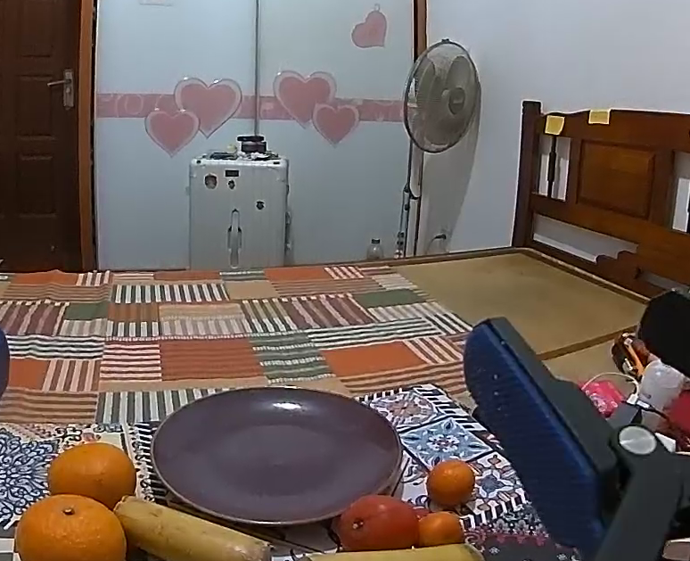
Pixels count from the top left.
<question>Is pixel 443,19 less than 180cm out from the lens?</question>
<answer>No</answer>
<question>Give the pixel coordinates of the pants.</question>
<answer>I'd need a view that shows the pants, and this one doesn't.</answer>
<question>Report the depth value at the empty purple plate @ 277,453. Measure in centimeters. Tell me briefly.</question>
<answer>Around 44cm.</answer>
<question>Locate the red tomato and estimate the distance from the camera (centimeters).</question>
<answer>377,523, 32cm</answer>
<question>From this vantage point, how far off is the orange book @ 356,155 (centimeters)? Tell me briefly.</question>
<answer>No orange book in view, so I can't say.</answer>
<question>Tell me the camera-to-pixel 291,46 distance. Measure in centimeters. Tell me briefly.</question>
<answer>221cm.</answer>
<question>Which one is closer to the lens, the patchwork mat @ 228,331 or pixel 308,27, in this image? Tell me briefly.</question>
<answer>The patchwork mat @ 228,331 is closest.</answer>
